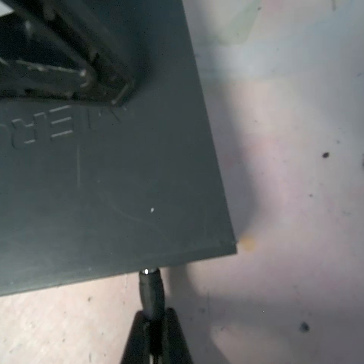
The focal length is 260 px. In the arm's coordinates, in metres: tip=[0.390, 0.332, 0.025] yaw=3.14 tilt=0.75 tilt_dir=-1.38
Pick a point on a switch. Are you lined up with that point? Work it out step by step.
Switch: at (19, 194)
Spot straight below the gripper: (152, 317)
Gap right in the image ≈ -0.045 m
Gap up in the image ≈ 0.042 m
Image right, in the arm's axes = (cos(yaw), sin(yaw)) = (cos(3.14), sin(3.14)) = (-1.000, 0.002)
Image up, in the arm's axes = (-sin(yaw), cos(yaw)) = (-0.002, -1.000)
Move = gap right · image right + gap up · image up = -0.045 · (-1.000, 0.002) + 0.042 · (-0.002, -1.000) = (0.045, -0.042) m
Target = tip + move = (0.390, 0.332) + (0.045, -0.042) = (0.435, 0.290) m
Length of the move = √(0.045² + (-0.042)²) = 0.062 m
Lined up (within 0.02 m)? 0.062 ≥ 0.02, so no
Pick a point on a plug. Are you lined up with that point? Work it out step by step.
Plug: at (150, 290)
Spot straight below the gripper: (152, 317)
Gap right in the image ≈ 0.002 m
Gap up in the image ≈ 0.011 m
Image right, in the arm's axes = (cos(yaw), sin(yaw)) = (cos(3.14), sin(3.14)) = (-1.000, 0.002)
Image up, in the arm's axes = (-sin(yaw), cos(yaw)) = (-0.002, -1.000)
Move = gap right · image right + gap up · image up = 0.002 · (-1.000, 0.002) + 0.011 · (-0.002, -1.000) = (-0.002, -0.011) m
Target = tip + move = (0.390, 0.332) + (-0.002, -0.011) = (0.388, 0.321) m
Length of the move = √((-0.002)² + (-0.011)²) = 0.011 m
Lined up (within 0.02 m)? 0.011 < 0.02, so yes
